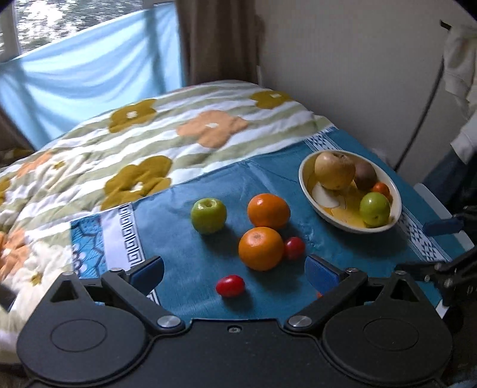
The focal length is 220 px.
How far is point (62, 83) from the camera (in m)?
0.915
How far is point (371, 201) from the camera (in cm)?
29.9
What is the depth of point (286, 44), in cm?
101.9
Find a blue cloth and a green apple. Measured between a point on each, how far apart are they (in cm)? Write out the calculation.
Blue cloth: pixel (185, 238), depth ~ 32.2 cm
Green apple: pixel (208, 215), depth ~ 29.9 cm
Difference in the image plane ~ 5.2 cm
Depth difference = 32.2 - 29.9 = 2.3 cm
Total distance = sqrt(difference in the image plane**2 + depth difference**2) = sqrt(5.2**2 + 2.3**2) = 5.7 cm
